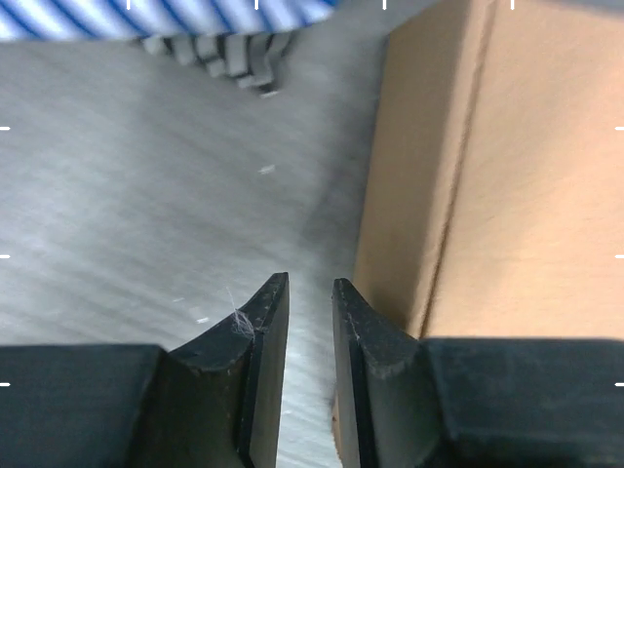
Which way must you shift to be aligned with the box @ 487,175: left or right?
Right.

